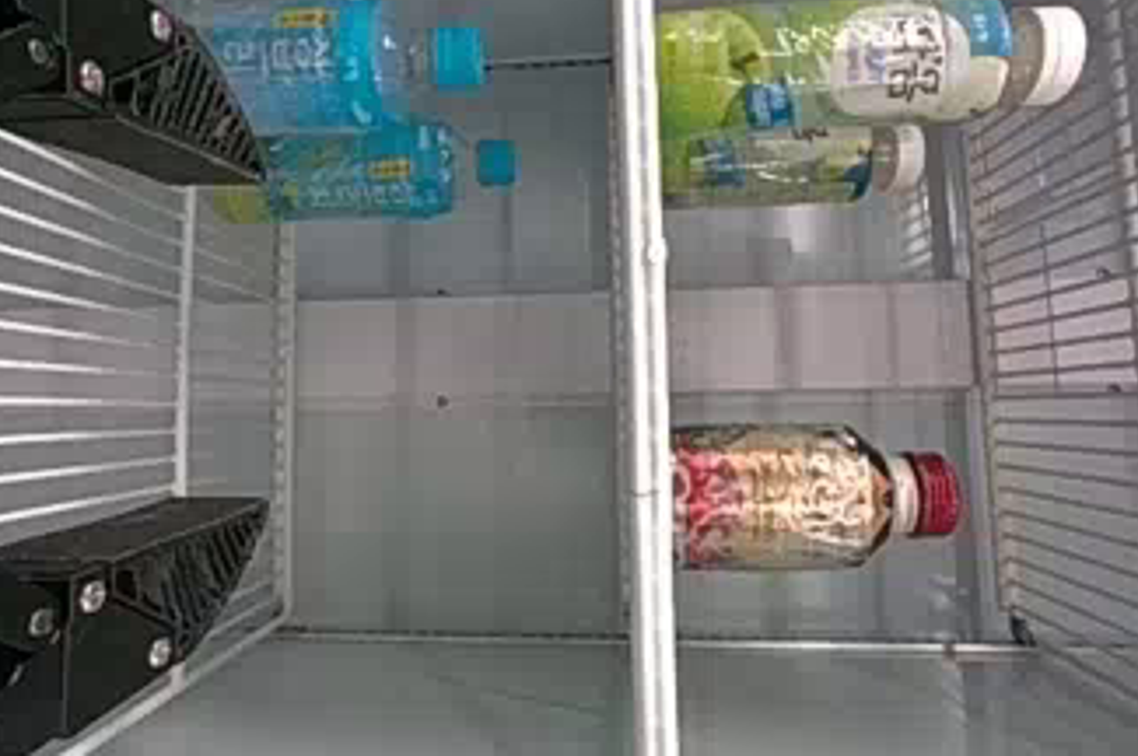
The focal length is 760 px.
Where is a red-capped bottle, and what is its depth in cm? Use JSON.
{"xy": [793, 502], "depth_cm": 31.9}
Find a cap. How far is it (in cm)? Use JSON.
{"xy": [460, 54], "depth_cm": 36.0}
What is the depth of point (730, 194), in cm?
47.4
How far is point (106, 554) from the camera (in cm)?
12.6
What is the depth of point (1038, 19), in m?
0.308
